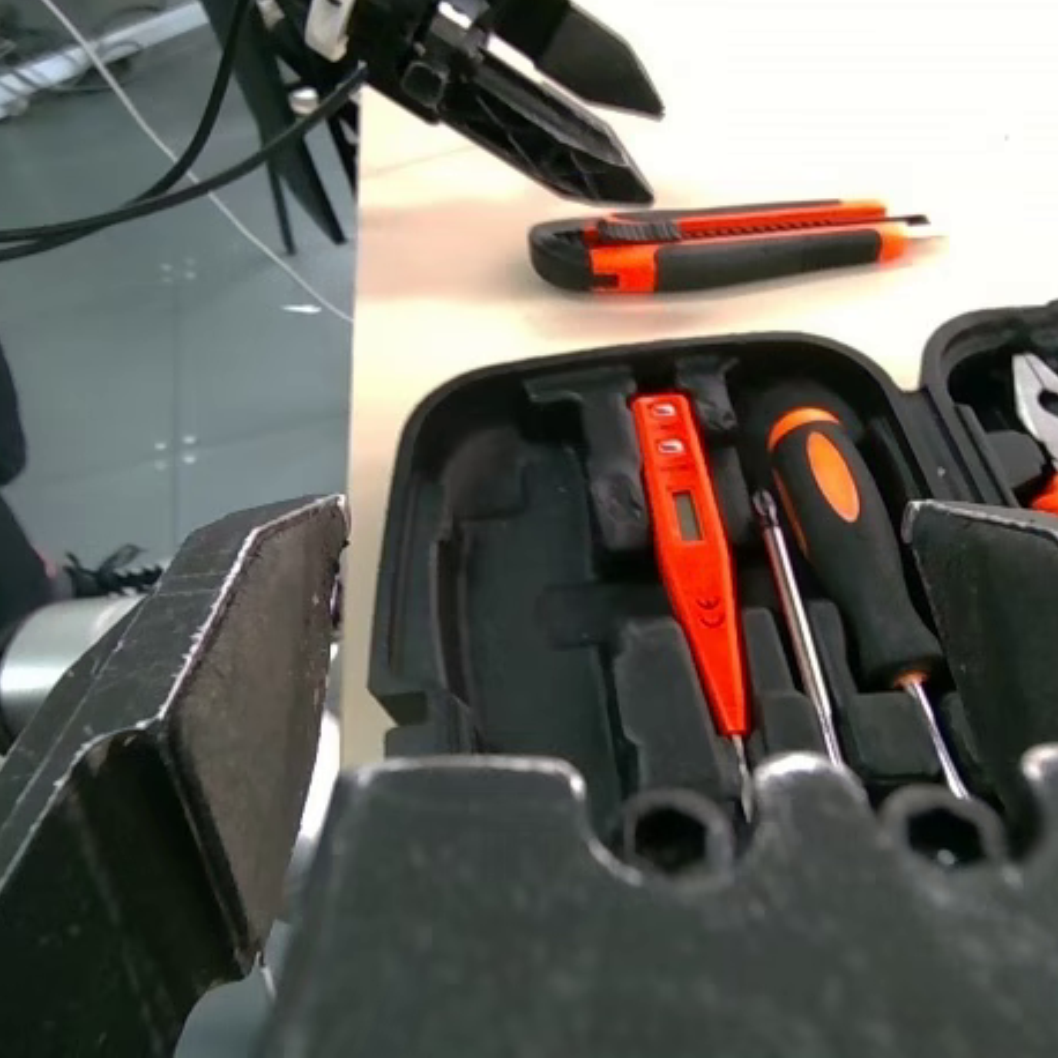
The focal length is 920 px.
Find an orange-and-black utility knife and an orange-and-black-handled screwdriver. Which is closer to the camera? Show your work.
Orange-and-black utility knife: at (714, 248), depth ≈ 32.8 cm
Orange-and-black-handled screwdriver: at (835, 504), depth ≈ 23.3 cm
Compare the depths: 23.3 < 32.8
Closer: orange-and-black-handled screwdriver
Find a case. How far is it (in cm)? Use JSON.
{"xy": [546, 883], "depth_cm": 4.6}
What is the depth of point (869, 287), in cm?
33.1
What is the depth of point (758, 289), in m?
0.333
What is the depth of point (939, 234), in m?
0.344
